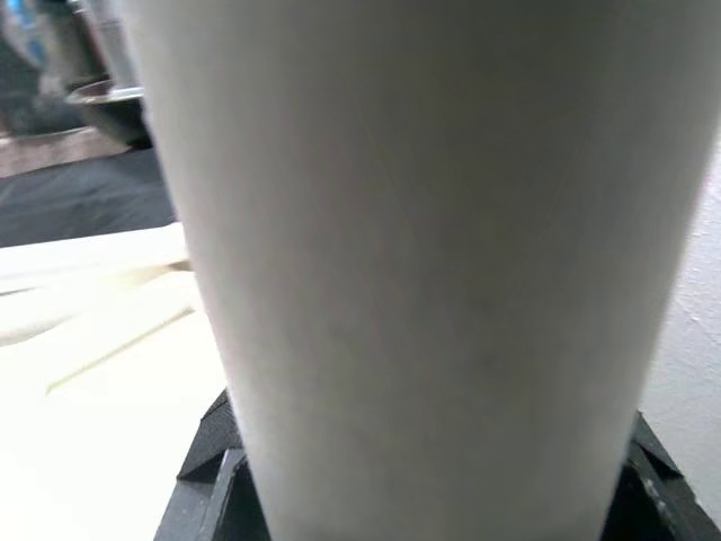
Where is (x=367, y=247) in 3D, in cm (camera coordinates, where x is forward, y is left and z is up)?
(4.4, -0.1, 0.2)

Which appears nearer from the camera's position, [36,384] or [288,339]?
[288,339]

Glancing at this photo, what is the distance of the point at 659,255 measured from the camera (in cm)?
4.8

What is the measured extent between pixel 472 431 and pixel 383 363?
0.014m

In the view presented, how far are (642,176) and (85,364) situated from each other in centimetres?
35.4

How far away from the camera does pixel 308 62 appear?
0.038 m

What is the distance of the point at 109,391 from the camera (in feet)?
0.965

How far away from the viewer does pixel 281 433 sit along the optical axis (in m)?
0.058

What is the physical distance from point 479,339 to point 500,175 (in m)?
0.017

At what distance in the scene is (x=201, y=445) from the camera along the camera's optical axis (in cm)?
6.8

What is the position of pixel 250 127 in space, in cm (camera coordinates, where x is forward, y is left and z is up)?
(4.2, 1.0, 1.3)

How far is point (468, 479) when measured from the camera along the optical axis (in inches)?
2.19

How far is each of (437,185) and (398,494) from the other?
0.040 metres

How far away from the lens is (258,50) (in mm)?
39

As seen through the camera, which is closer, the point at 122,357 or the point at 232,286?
the point at 232,286

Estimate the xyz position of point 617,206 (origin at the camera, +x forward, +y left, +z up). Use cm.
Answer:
(4.3, -2.4, 0.6)

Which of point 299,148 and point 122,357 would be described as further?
point 122,357

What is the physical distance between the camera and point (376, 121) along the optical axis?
0.130ft

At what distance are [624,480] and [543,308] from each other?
3.7 cm

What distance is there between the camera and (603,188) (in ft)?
0.139
